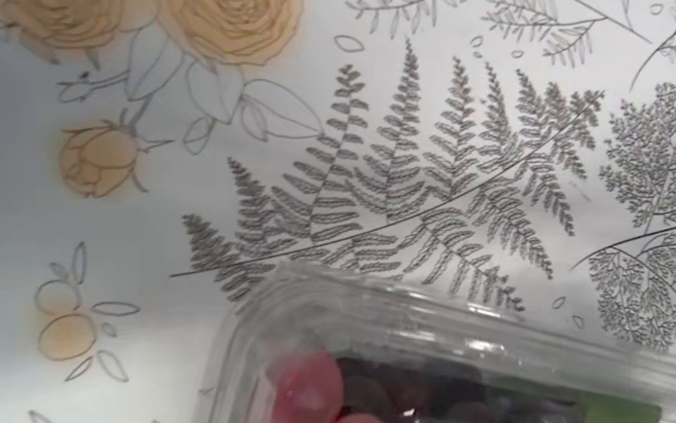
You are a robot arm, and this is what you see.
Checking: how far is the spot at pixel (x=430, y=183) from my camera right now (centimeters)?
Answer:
17.8
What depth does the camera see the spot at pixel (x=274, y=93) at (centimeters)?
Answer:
16.5
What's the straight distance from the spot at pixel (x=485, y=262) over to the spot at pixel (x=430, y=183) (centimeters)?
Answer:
3.4
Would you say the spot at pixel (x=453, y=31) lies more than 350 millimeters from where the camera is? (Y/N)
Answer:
N.
